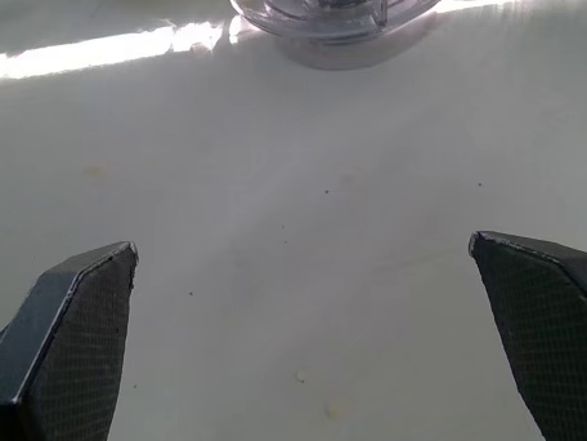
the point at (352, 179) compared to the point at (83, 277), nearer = the point at (83, 277)
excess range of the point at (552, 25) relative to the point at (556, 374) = 12.9 cm
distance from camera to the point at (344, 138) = 19.4 cm
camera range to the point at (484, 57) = 20.5 cm
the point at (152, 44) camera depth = 24.3 cm
